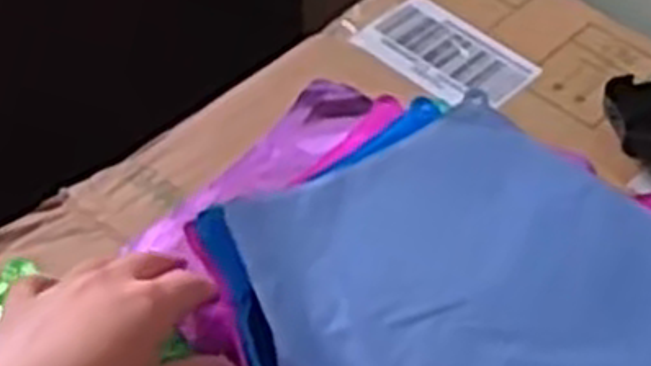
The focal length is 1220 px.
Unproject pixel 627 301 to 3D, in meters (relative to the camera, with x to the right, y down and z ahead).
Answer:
(0.150, 0.059, 0.602)

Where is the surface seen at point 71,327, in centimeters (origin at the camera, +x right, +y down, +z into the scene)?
(-10.1, 5.7, 49.7)

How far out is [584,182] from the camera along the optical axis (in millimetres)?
650

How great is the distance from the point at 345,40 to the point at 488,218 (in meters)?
0.167

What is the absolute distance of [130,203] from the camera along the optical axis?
656mm

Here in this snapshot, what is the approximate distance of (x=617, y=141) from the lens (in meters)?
0.672

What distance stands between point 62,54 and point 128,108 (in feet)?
0.229

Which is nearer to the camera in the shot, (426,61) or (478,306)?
(478,306)

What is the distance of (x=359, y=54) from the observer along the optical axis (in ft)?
2.399

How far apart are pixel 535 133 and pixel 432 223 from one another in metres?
0.089

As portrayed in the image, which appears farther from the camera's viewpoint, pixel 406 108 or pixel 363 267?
pixel 406 108

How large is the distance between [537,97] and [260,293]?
0.703 ft

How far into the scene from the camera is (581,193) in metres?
0.645

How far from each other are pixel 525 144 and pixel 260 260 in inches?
6.56

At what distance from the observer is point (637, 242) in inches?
24.48

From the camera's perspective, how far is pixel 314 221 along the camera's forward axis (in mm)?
629

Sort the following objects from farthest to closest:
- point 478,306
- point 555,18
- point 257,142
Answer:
1. point 555,18
2. point 257,142
3. point 478,306

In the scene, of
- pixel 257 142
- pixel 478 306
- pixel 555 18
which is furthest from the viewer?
pixel 555 18

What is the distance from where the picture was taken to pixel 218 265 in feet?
1.945

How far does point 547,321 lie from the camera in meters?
0.596

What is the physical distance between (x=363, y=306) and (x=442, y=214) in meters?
0.074

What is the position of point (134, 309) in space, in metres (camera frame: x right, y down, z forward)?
(-0.078, 0.052, 0.511)
